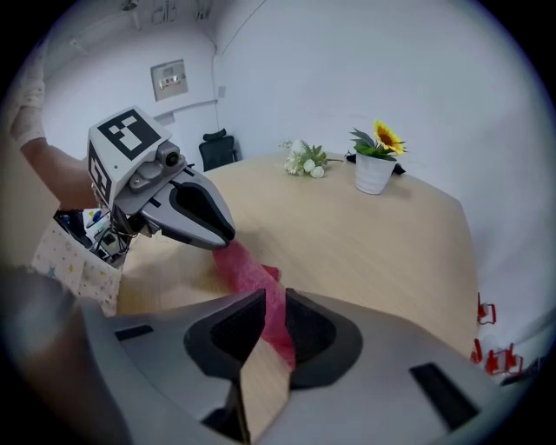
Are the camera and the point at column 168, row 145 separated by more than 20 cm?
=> Nope
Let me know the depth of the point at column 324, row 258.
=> About 18 cm
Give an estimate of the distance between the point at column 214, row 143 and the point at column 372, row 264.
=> About 212 cm
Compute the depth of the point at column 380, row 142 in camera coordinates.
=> About 21 cm
